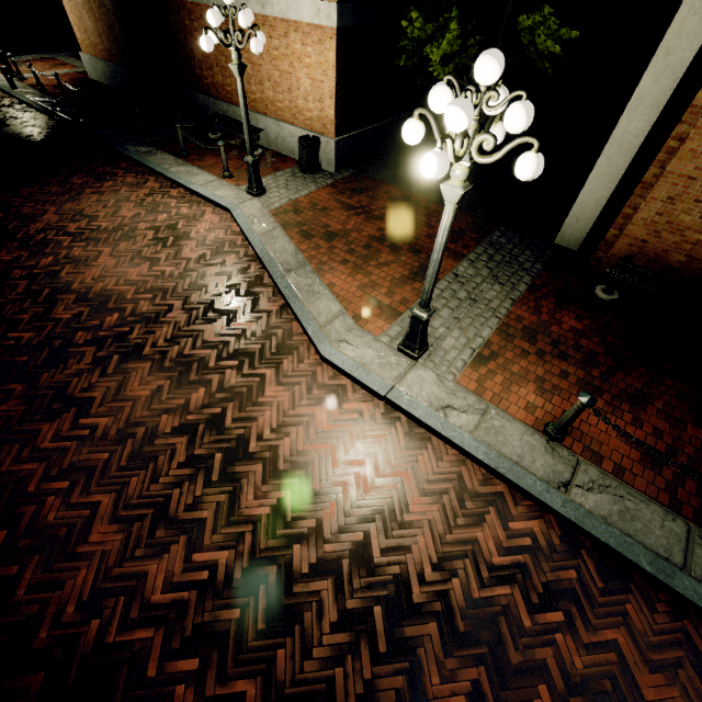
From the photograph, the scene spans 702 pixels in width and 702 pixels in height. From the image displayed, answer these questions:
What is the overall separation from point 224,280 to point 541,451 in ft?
19.8

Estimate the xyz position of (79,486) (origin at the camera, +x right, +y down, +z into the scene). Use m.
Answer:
(-3.18, 1.59, 4.11)

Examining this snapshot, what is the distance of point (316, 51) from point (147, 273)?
22.3 feet

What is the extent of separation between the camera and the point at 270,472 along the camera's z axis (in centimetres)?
434

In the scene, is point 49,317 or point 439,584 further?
point 49,317

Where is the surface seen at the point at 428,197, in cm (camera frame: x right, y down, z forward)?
(217, -430, 987)

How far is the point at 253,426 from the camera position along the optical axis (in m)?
4.75

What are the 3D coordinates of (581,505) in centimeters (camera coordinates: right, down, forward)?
(272, 181, 413)

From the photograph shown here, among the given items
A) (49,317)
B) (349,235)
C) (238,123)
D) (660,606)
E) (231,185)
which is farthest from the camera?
(238,123)

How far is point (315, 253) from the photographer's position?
7.37 metres

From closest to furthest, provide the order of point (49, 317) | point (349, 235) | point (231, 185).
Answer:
point (49, 317) < point (349, 235) < point (231, 185)

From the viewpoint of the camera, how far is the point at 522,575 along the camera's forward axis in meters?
3.75

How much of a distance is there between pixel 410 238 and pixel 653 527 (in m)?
6.40

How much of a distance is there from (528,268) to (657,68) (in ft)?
11.8

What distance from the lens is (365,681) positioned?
3.13 metres

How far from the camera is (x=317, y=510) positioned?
13.4 feet

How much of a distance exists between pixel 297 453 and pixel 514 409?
310 cm

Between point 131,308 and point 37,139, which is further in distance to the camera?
point 37,139

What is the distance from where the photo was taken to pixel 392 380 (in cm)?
522

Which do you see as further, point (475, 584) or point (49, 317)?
point (49, 317)

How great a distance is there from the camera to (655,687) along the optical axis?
3.21 metres

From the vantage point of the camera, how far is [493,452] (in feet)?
14.8

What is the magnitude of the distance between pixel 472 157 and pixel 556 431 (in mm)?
3526
